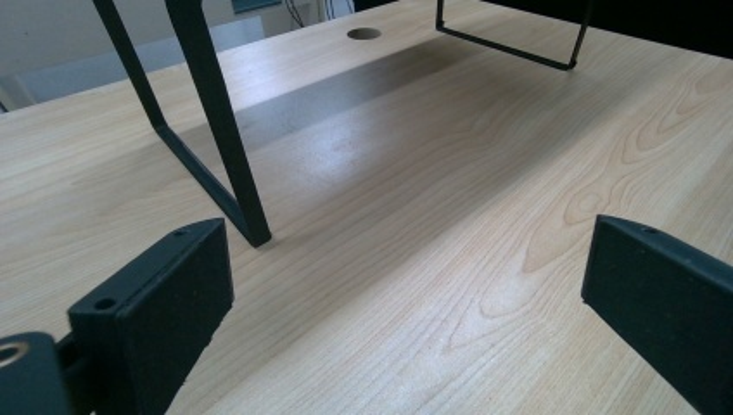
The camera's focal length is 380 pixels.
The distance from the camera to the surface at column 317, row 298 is 7.5 inches.
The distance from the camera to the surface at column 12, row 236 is 8.9 inches.
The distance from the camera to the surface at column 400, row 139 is 11.8 inches.
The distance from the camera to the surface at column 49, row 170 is 10.8 inches.
